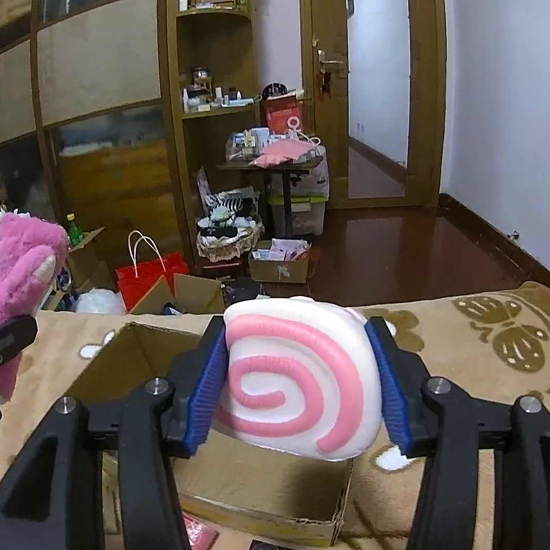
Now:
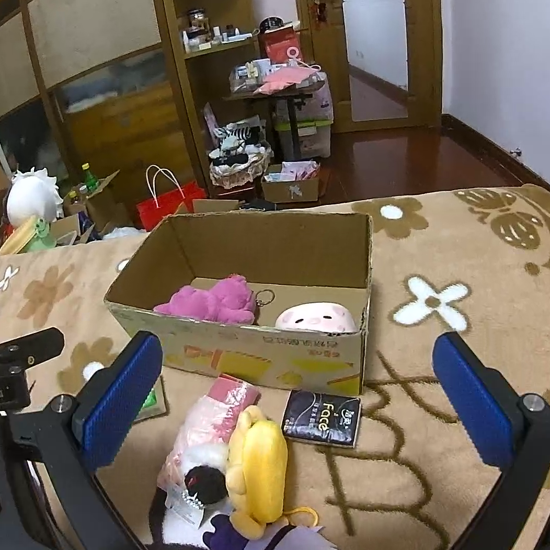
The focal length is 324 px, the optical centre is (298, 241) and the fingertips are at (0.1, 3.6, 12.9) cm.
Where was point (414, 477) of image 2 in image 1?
out of view
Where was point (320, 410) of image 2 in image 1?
out of view
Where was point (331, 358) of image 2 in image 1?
[299, 530]
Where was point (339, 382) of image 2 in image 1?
[306, 540]
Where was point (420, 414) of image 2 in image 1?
out of view
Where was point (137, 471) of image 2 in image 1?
out of view
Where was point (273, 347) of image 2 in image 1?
[232, 514]
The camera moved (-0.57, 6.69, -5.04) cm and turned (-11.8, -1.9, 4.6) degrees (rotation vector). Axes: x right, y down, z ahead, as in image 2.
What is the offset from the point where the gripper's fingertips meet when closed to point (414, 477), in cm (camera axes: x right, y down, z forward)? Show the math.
In image 1: out of view, so can't triangulate
Depth by eye ≈ 20.4 cm
Right of the camera ≈ 9.7 cm
Down from the camera ≈ 19.7 cm
Offset = (right, down, depth) - fingertips = (9.7, 19.7, 20.4) - (0.1, 3.6, 12.9) = (9.6, 16.1, 7.5) cm
Between the fingers? no
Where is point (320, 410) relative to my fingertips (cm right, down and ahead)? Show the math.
In image 1: out of view, so can't triangulate
Depth by eye ≈ 25.1 cm
Right of the camera ≈ 1.9 cm
Down from the camera ≈ 14.5 cm
Offset = (right, down, depth) - fingertips = (1.9, 14.5, 25.1) - (0.1, 3.6, 12.9) = (1.8, 10.9, 12.2) cm
Between the fingers? no
